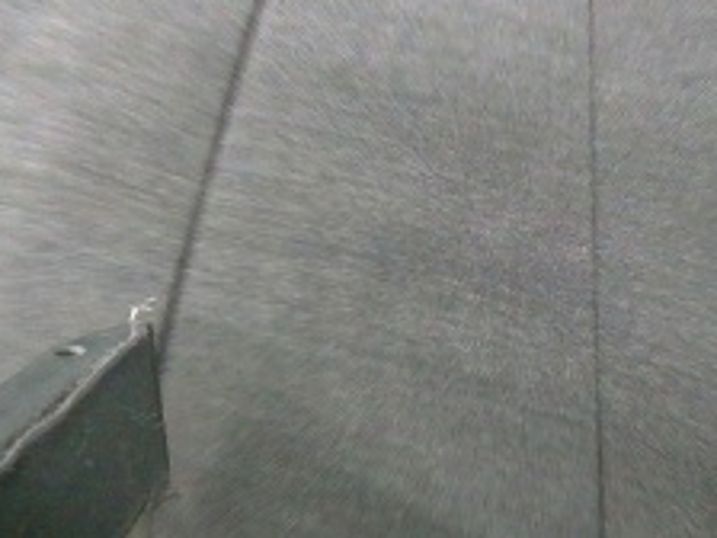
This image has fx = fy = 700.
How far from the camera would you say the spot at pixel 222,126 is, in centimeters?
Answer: I'd estimate 15.1 centimeters.
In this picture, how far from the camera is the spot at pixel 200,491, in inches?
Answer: 4.1 inches or so.
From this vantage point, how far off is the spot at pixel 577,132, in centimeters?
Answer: Maybe 13.5 centimeters.
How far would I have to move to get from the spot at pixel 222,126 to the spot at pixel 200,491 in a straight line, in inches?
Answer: I get 3.1 inches.
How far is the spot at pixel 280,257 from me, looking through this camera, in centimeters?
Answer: It's about 12.8 centimeters away.
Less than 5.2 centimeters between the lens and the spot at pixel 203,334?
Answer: Nope
